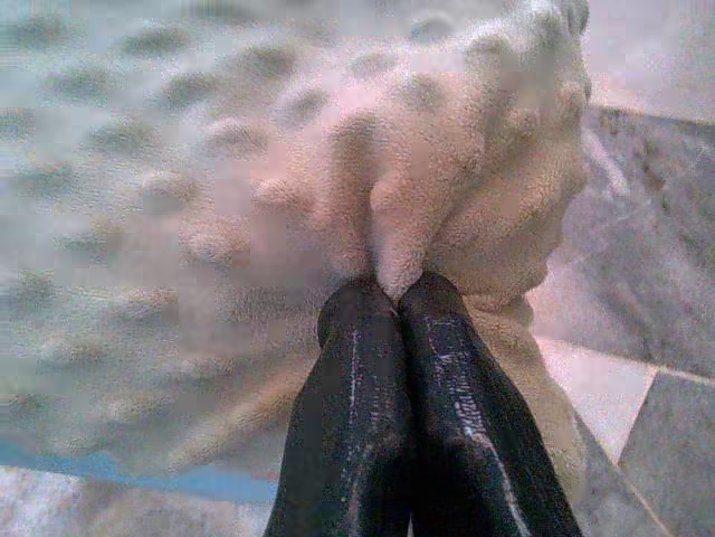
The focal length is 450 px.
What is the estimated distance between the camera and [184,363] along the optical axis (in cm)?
10.1

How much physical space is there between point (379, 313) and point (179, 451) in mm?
66

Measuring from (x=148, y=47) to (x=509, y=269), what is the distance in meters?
0.10

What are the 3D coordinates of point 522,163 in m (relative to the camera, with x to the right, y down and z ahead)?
(0.038, -0.023, 0.106)

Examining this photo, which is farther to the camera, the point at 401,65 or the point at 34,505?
the point at 34,505

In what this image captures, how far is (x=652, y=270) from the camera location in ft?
1.62

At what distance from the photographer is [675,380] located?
0.46m

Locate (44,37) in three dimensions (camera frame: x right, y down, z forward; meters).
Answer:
(-0.078, -0.055, 0.112)

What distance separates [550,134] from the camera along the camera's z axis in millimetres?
110

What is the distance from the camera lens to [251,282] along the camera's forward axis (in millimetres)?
98

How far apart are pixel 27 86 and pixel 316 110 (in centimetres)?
7.3

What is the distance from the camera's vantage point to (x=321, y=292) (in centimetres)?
10.0

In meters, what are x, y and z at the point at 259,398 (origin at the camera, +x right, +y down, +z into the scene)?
(-0.023, 0.032, 0.105)

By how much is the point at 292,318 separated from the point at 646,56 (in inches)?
26.57

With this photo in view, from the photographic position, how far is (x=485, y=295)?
11.4 centimetres

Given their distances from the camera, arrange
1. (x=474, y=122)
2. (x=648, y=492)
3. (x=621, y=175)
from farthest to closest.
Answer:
(x=621, y=175) → (x=648, y=492) → (x=474, y=122)

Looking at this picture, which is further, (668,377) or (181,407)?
(668,377)

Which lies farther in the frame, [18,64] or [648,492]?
[648,492]

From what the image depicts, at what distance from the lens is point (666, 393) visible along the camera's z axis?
454 millimetres

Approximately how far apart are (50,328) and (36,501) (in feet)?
1.71

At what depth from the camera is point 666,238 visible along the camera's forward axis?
505mm

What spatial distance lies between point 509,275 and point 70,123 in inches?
4.40

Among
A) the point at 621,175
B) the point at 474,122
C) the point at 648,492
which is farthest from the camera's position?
the point at 621,175
